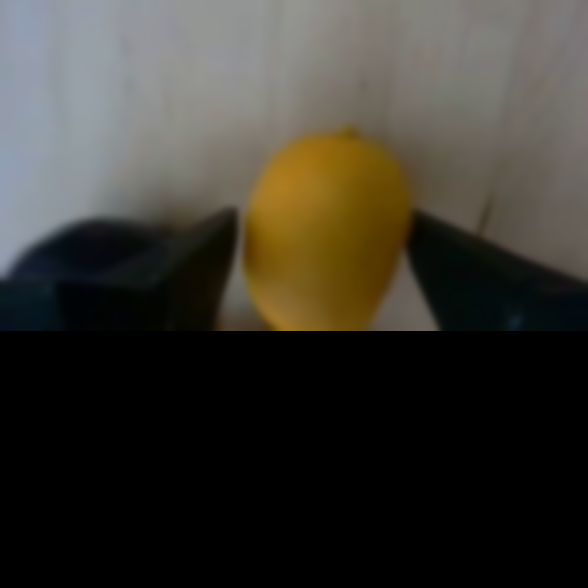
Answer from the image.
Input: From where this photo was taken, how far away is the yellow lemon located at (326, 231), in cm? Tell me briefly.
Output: Measured from the camera, the yellow lemon located at (326, 231) is 8.6 cm away.
